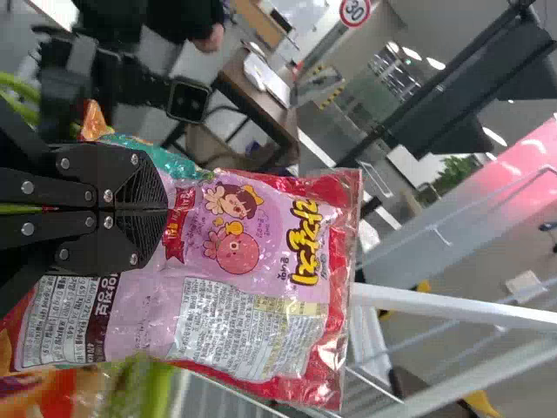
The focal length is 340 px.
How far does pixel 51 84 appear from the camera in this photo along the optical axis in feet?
0.738

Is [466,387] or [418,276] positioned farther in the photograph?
[418,276]

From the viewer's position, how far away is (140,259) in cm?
14.0

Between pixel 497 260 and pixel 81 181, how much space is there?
1.894 meters

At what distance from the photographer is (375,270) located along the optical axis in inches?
85.01

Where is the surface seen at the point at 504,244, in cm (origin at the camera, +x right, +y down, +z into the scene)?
(108.0, 18.2, 165.5)

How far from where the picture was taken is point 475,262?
172.6cm

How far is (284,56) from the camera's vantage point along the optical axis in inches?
65.80

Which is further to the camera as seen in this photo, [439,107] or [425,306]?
[439,107]

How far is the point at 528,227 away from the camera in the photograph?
1601mm

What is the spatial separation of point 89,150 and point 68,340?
0.078m

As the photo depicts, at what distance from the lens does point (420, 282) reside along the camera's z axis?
6.349ft

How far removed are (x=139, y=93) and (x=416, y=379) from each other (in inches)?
46.75

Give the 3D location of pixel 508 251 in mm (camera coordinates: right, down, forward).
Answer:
(1074, 211, 1613)

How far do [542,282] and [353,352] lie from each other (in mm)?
821

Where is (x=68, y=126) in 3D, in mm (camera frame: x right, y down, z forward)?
(-144, -54, 229)

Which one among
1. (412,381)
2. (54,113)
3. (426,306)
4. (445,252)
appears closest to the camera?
(54,113)

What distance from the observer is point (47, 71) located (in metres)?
0.235

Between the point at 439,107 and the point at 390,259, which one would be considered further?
the point at 390,259

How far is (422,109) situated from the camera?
162.7 cm

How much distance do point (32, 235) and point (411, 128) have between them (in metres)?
1.761

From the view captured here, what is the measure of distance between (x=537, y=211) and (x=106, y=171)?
1940 mm

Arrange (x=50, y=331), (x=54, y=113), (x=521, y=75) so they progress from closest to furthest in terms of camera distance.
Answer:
(x=50, y=331) → (x=54, y=113) → (x=521, y=75)
